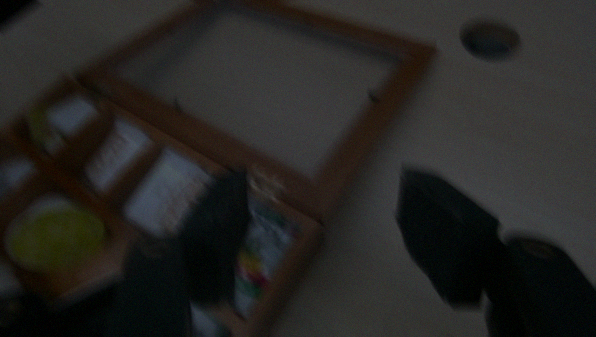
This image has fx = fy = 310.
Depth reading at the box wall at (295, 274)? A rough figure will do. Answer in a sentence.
It's roughly 17 cm from the lens.
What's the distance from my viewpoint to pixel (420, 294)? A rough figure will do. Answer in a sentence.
That's 19 cm.
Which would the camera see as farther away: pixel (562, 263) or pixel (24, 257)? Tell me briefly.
Looks like pixel (24, 257).
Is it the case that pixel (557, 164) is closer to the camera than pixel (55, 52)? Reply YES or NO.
YES
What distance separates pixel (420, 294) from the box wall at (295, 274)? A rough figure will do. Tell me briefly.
Somewhere around 8 cm.
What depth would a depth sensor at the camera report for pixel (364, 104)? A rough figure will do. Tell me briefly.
Roughly 26 cm from the viewpoint.
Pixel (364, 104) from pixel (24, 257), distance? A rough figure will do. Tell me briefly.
Somewhere around 27 cm.
